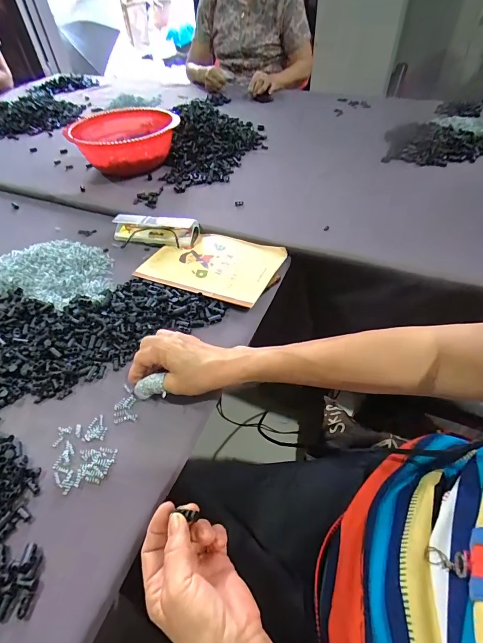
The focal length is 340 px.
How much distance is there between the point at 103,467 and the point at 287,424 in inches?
25.28

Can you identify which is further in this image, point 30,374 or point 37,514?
point 30,374

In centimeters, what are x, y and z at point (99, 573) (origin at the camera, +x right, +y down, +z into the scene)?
(-11.7, 20.7, 27.6)

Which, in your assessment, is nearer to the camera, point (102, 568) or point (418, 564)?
point (418, 564)

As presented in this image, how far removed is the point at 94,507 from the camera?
0.311 metres

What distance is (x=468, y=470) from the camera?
0.279 metres

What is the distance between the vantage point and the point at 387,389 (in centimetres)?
35.2

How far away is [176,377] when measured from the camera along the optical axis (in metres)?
0.353

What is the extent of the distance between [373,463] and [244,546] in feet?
0.574

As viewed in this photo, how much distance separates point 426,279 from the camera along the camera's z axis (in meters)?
0.487

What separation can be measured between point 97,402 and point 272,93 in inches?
47.44

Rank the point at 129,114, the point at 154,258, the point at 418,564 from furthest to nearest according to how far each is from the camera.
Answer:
1. the point at 129,114
2. the point at 154,258
3. the point at 418,564

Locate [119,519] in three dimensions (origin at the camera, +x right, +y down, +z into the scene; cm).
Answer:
(-10.9, 17.8, 30.1)

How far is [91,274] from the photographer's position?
1.797 feet

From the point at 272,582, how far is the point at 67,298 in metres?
0.448

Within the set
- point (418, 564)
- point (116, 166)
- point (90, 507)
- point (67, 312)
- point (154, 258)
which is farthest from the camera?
point (116, 166)

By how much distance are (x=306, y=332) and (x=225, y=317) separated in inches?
6.83

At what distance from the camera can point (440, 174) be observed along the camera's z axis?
0.773m

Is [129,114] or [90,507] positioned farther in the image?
[129,114]

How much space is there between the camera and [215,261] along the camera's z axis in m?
0.542

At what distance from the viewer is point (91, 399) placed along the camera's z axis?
39.4cm

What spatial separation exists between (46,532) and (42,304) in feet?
0.992

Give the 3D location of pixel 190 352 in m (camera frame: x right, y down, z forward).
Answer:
(-0.054, 0.033, 0.354)
